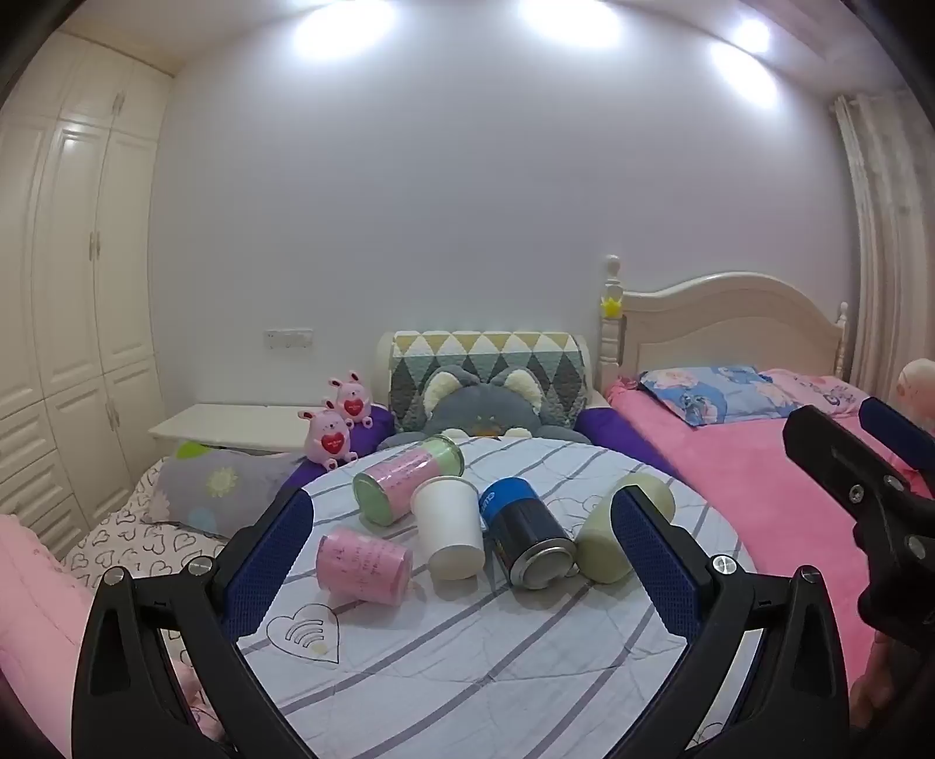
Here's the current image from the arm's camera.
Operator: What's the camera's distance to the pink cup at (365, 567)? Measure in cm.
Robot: 24.8
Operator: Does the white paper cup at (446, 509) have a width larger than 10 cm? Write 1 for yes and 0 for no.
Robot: 0
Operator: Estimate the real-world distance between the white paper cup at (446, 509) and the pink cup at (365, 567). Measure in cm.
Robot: 9.6
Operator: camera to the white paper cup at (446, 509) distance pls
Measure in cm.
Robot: 31.7
